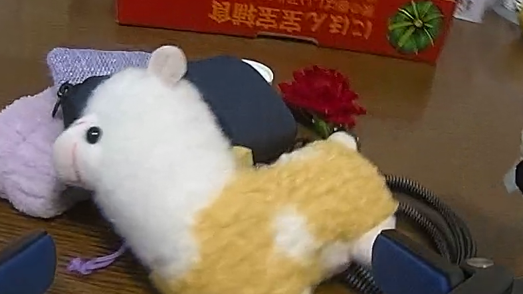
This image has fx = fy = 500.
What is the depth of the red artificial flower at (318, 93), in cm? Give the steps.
Real size ~ 5.4 cm
Edge pixels: (299, 69), (350, 131)
Size in the image = sqrt((350 - 299)**2 + (131 - 69)**2) = 80 px
Depth = focal length * real size / size in the image = 500 * 5.4 / 80 = 33.8 cm
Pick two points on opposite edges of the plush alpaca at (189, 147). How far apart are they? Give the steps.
Real size ~ 10.8 cm
Edge pixels: (119, 73), (319, 284)
Size in the image = sqrt((319 - 119)**2 + (284 - 73)**2) = 291 px
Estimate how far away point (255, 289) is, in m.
0.153
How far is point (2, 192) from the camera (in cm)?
22.3
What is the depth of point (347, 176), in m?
0.187
